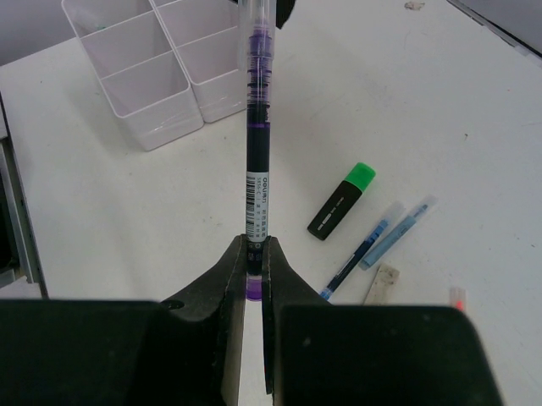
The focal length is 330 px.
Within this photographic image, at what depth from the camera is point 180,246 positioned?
0.38m

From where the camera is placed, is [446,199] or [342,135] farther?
[342,135]

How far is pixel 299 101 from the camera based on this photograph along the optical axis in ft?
1.53

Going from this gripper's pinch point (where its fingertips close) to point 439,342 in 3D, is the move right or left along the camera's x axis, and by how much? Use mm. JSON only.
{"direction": "right", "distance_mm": 23}

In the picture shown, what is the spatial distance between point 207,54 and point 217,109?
0.07 meters

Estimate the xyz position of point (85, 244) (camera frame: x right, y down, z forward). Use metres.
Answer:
(-0.221, 0.044, 0.391)

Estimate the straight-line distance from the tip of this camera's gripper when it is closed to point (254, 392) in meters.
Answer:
0.22

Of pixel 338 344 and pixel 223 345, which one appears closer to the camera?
pixel 338 344

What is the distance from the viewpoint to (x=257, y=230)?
137mm

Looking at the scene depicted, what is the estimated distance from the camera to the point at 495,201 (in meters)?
0.38

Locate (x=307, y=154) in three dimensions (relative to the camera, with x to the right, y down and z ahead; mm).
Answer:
(47, -69, 424)

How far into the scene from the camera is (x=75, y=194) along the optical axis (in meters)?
0.42

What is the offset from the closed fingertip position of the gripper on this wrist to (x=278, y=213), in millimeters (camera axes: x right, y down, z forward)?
(14, -10, 241)

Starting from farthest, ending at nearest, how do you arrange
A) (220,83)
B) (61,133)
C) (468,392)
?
1. (61,133)
2. (220,83)
3. (468,392)

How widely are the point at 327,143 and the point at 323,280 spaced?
18.0 cm

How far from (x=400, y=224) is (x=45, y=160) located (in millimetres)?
472

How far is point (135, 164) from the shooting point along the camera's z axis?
43.8cm

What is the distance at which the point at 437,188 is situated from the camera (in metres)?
0.39

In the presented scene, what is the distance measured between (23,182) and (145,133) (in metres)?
0.18

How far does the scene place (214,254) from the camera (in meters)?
0.37

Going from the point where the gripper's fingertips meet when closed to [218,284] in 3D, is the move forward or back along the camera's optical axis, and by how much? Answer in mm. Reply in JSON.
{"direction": "back", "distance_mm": 60}

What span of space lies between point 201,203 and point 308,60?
27.7cm

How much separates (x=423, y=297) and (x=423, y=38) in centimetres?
39.7

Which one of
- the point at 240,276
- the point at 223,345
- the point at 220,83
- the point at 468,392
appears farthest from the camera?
the point at 220,83

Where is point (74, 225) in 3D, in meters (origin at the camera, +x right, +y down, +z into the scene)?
(-0.242, 0.021, 0.405)

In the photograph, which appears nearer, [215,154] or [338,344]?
[338,344]

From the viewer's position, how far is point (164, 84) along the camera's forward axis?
1.400 feet
